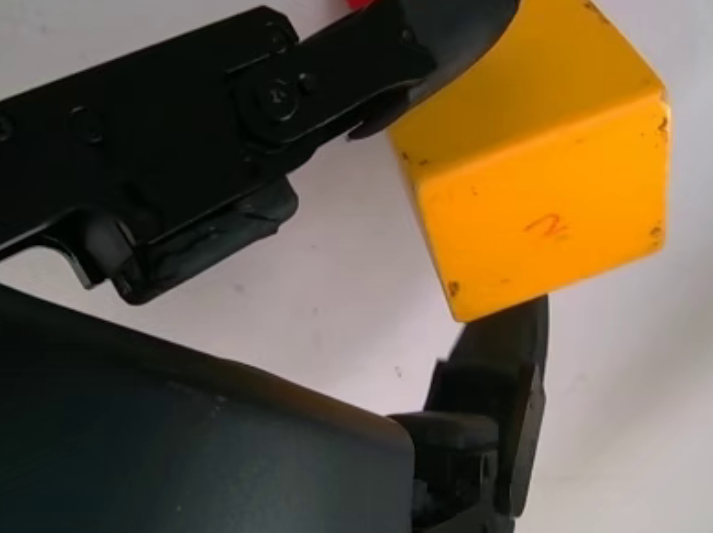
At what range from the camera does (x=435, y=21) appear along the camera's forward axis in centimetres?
10.3

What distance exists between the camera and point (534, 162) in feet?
0.425

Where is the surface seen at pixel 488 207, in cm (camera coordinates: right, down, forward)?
(2.5, -1.1, 13.6)

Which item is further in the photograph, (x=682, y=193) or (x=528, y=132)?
(x=682, y=193)

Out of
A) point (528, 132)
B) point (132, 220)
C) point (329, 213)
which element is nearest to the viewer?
point (132, 220)

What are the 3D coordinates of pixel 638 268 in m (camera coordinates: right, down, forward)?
(0.125, 0.001, 0.318)

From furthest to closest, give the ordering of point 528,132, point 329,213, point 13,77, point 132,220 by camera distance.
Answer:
point 329,213
point 13,77
point 528,132
point 132,220

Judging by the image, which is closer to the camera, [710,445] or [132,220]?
[132,220]

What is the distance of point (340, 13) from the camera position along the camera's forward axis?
20.3 cm

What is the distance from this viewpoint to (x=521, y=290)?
0.502 feet

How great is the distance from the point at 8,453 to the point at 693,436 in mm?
478

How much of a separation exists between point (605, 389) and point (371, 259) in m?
0.183

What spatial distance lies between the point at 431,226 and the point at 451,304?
0.069 feet

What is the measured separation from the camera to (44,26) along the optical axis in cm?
18.8

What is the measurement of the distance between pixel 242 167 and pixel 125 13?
0.409 ft

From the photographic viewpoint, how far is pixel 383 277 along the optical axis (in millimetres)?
288

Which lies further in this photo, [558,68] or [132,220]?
[558,68]

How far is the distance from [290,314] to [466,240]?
0.523 feet

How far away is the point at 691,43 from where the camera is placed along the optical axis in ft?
0.776

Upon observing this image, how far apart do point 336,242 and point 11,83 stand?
0.121 meters

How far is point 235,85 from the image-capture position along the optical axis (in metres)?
0.089

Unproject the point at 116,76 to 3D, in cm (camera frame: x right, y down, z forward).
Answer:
(-2.8, -2.2, 8.2)

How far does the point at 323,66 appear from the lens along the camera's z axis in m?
0.094
